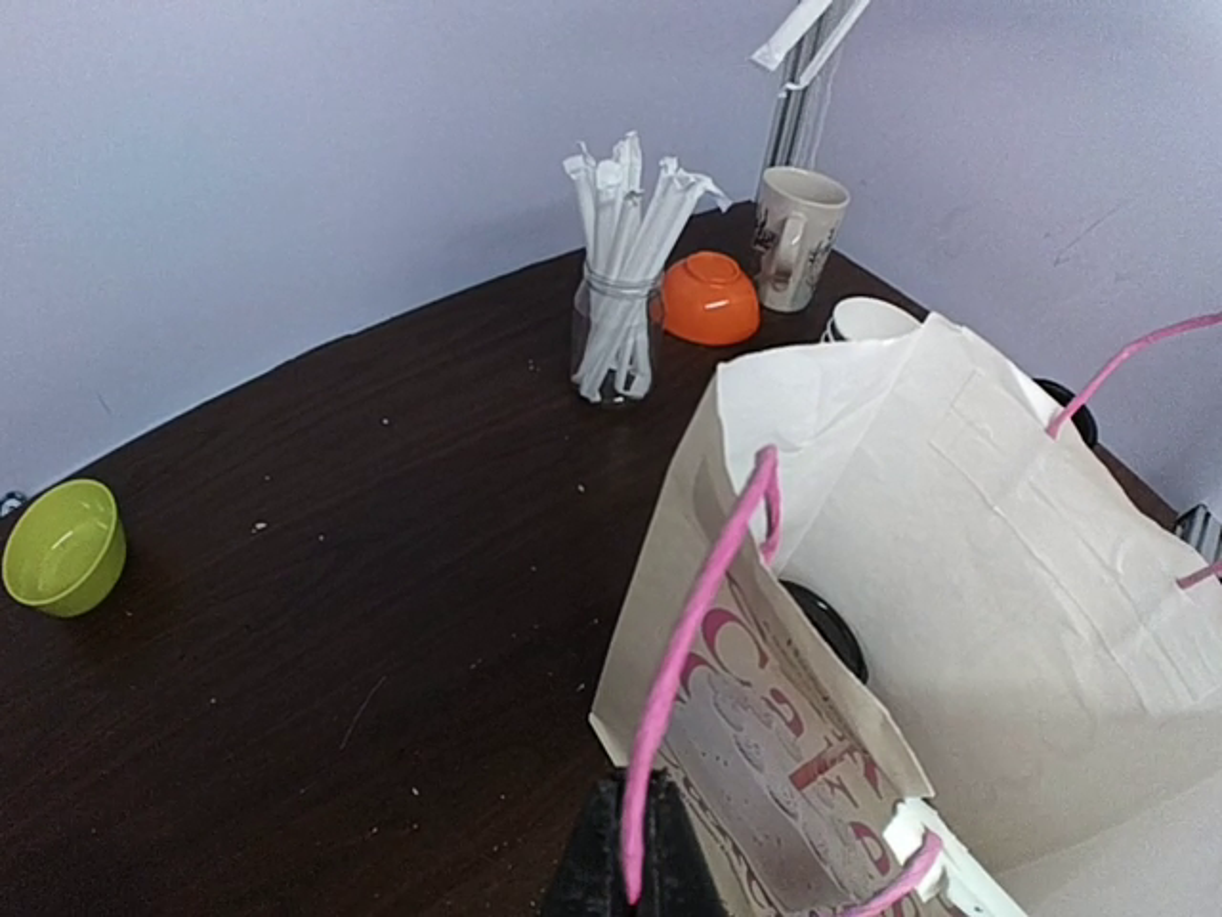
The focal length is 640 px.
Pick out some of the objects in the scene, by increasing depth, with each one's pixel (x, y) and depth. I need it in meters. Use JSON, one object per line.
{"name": "white cup", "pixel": [854, 318], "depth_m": 0.470}
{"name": "glass jar", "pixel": [617, 325], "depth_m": 0.487}
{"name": "black round object", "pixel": [1083, 419], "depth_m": 0.511}
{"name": "white mug", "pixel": [799, 216], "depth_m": 0.568}
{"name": "orange bowl", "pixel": [707, 298], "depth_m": 0.600}

